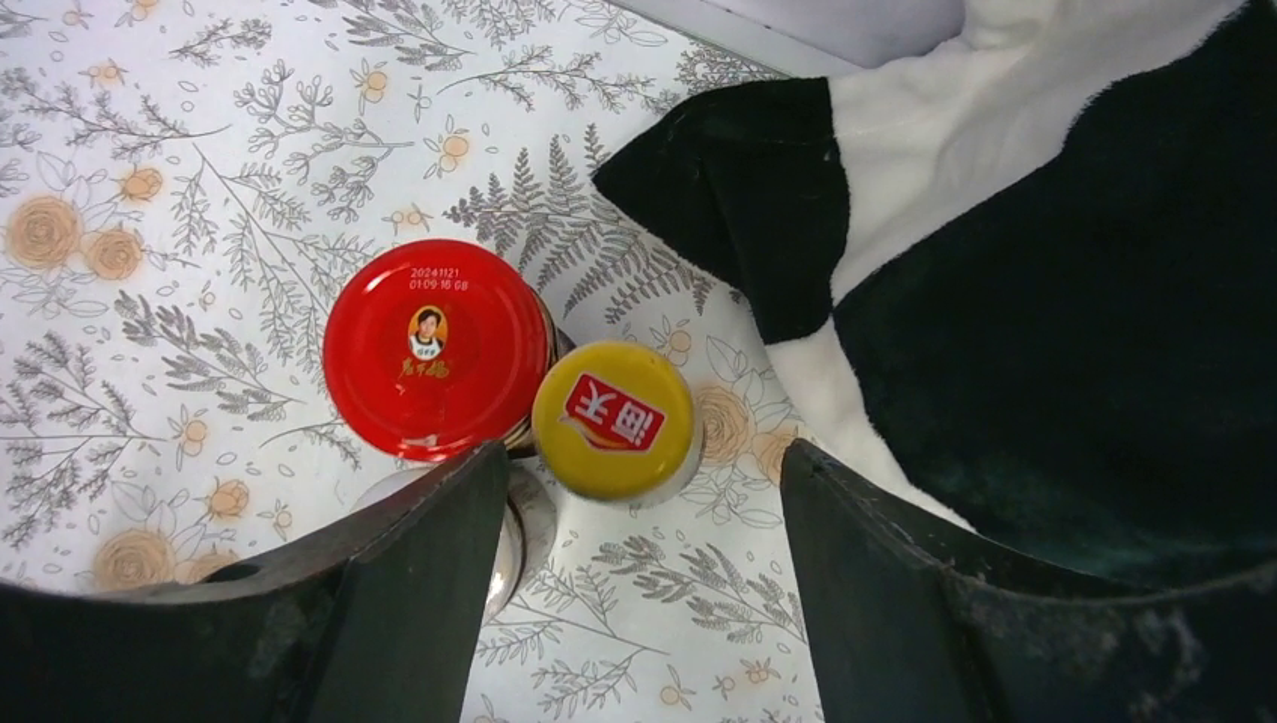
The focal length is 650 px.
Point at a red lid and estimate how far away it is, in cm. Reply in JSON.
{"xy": [437, 338], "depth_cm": 18.6}
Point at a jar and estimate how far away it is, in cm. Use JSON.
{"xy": [618, 430], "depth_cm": 12.8}
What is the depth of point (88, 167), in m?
0.34
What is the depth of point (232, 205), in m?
0.34
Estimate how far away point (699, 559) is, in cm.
31.0
